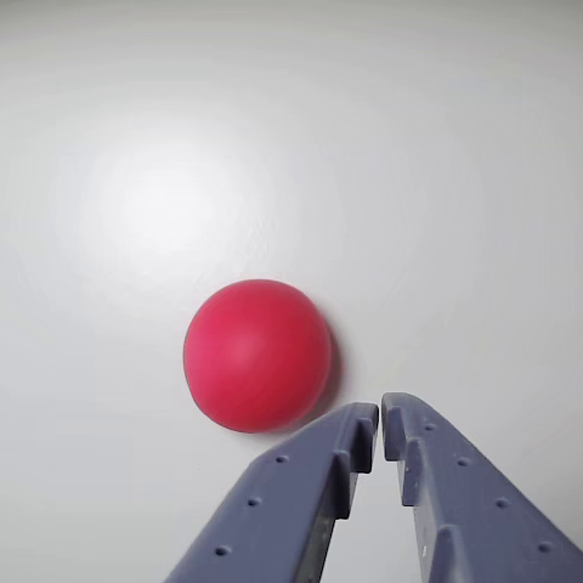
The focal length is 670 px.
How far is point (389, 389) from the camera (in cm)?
29.3
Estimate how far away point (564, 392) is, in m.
0.29
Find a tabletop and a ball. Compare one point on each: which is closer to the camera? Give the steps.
Tabletop: at (485, 182), depth: about 30.5 cm
Ball: at (259, 356), depth: about 23.3 cm
Depths: 23.3 < 30.5
Closer: ball
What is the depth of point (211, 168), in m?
0.30
